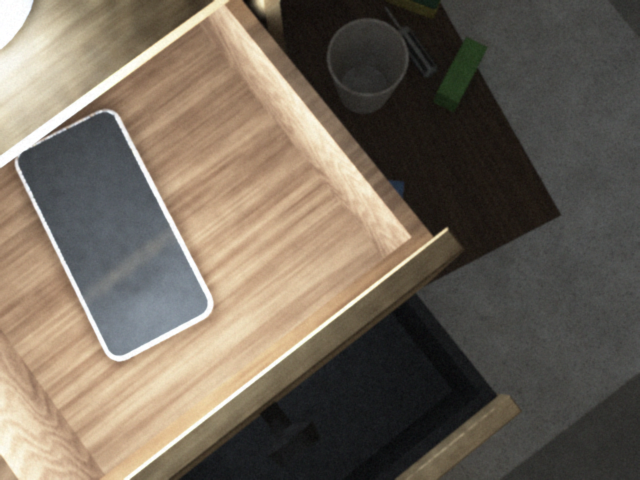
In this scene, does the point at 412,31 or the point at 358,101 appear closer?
the point at 358,101

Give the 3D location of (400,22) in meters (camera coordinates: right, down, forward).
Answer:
(0.099, -0.267, 1.057)

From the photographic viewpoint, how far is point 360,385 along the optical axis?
66.2 cm

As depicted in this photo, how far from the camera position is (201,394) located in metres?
0.503

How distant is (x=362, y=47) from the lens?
1.002 m

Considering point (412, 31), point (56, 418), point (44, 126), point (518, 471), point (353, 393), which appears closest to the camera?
point (44, 126)

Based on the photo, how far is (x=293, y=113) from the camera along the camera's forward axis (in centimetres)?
45.1

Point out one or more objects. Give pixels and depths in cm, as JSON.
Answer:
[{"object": "screwdriver", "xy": [415, 49], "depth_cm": 103.0}, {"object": "block", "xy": [460, 74], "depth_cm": 100.5}]

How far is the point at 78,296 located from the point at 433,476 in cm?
23.4

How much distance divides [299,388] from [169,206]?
0.209 meters

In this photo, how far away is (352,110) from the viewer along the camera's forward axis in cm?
103.4

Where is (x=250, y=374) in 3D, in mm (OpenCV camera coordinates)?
(-31, 60, 388)

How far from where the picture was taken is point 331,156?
438 mm

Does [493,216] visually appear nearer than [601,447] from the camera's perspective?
Yes

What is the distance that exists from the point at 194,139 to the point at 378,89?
54.7cm

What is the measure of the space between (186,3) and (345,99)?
62.6 centimetres

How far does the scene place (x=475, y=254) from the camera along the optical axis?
3.320 feet

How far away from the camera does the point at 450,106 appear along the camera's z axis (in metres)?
1.025
